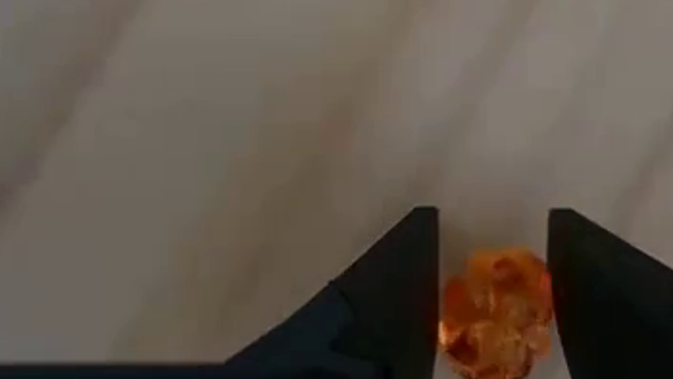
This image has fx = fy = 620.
**Question:** At what distance from the camera does the surface at (x=58, y=47) appear? Spell it out.
**Answer:** One hundred three millimetres.

**Question:** Estimate how far from the lens the surface at (x=620, y=166) is. Spell it out.
**Answer:** One hundred thirteen millimetres.

**Question:** What depth does the camera see the surface at (x=224, y=70) at? Spell it out.
**Answer:** One hundred five millimetres.

**Question:** Camera-to-surface at (x=108, y=47) range? Spell it out.
**Answer:** One hundred three millimetres.

**Question:** Next: the surface at (x=500, y=160) or the surface at (x=598, y=347), which is closer to the camera?
**Answer:** The surface at (x=598, y=347).

